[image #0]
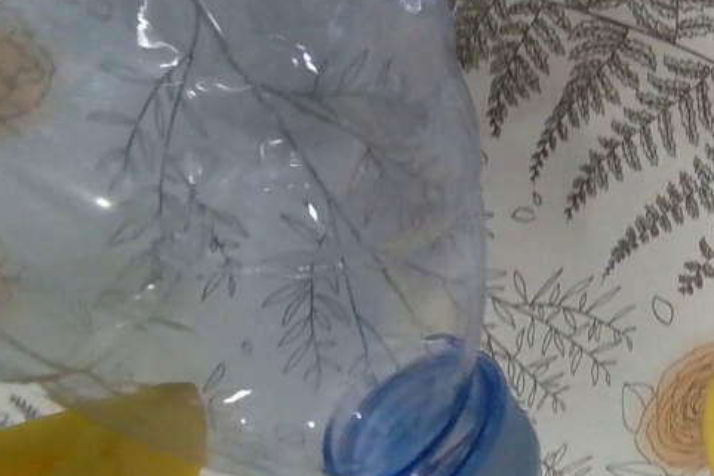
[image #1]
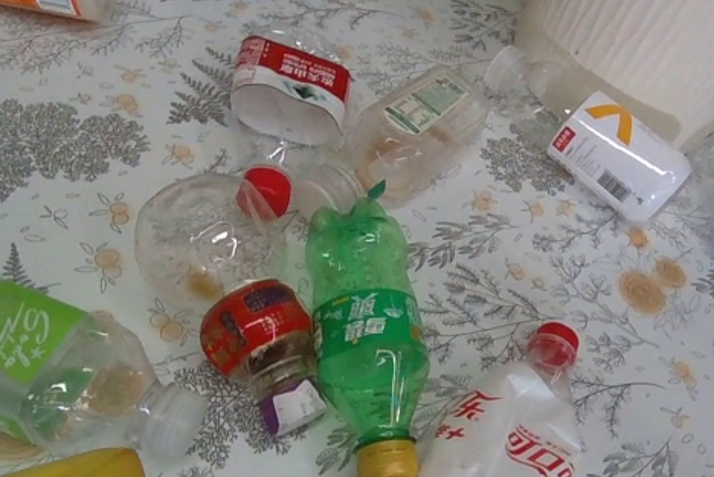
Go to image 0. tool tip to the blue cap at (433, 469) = 10 mm
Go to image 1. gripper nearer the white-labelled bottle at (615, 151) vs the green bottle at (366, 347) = the green bottle
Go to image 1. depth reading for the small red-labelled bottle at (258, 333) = 296 mm
